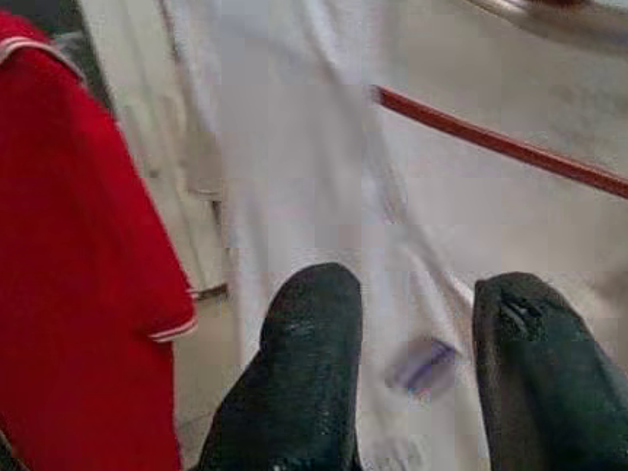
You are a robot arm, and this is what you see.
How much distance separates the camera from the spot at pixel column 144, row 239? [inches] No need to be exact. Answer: About 20 inches.
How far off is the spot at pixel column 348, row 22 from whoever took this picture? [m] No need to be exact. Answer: The camera is 0.28 meters from the spot at pixel column 348, row 22.
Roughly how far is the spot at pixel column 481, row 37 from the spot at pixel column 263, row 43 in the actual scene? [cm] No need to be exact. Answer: 11 centimeters
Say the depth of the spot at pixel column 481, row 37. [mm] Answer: Estimated at 258 millimeters.
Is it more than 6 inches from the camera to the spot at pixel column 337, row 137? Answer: Yes.
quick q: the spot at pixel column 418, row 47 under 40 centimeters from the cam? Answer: Yes.
